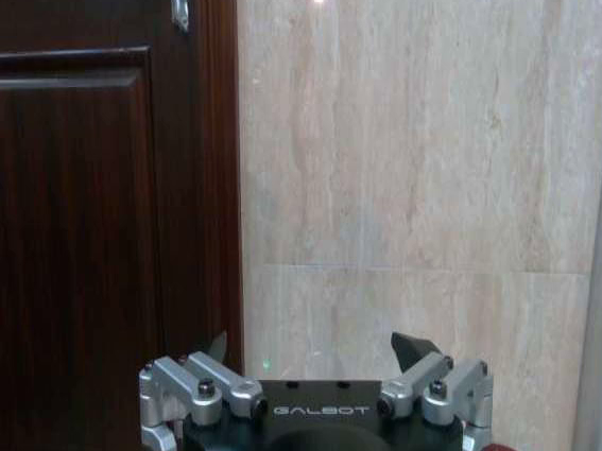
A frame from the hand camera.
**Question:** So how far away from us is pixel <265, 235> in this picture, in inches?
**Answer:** Approx. 20 in

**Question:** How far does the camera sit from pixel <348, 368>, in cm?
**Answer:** Approx. 52 cm

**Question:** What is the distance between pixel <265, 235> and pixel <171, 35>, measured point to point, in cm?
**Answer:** Approx. 31 cm

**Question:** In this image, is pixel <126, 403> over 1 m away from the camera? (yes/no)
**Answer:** No

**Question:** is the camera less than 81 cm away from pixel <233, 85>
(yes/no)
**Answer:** Yes

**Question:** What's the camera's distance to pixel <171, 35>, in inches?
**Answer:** Approx. 23 in

